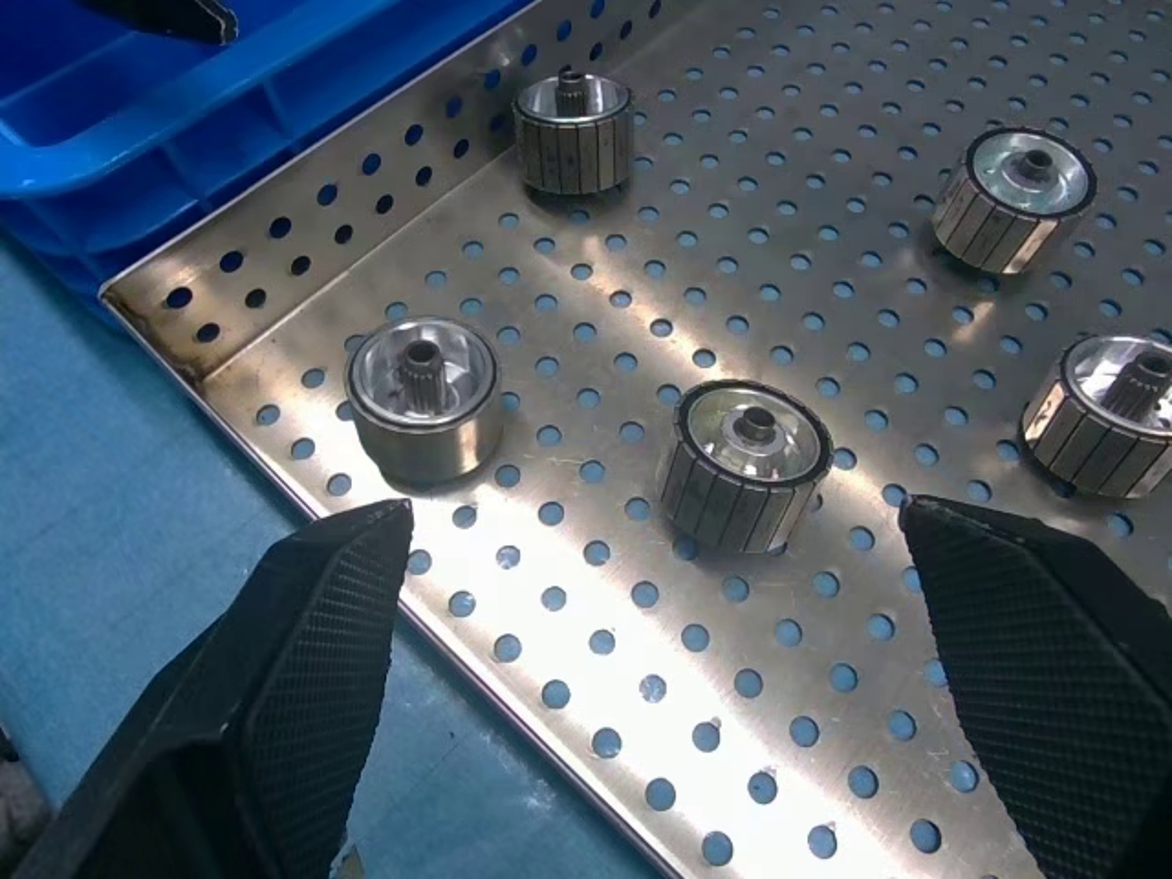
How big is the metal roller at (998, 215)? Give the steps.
Physical size ≈ 4.4 cm
Edges: (964, 260), (1057, 138)
Apparent size = √((1057 − 964)² + (260 − 138)²) = 153 px
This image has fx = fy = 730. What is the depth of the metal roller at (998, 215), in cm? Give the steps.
Depth = focal length × physical size ÷ apparent size = 730 × 4.4 ÷ 153 = 21.0 cm
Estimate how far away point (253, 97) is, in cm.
17.9
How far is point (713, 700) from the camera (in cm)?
16.8
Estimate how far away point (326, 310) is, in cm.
21.9
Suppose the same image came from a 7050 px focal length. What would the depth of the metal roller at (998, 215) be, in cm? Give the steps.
Depth = focal length × physical size ÷ apparent size = 7050 × 4.4 ÷ 153 = 202.7 cm
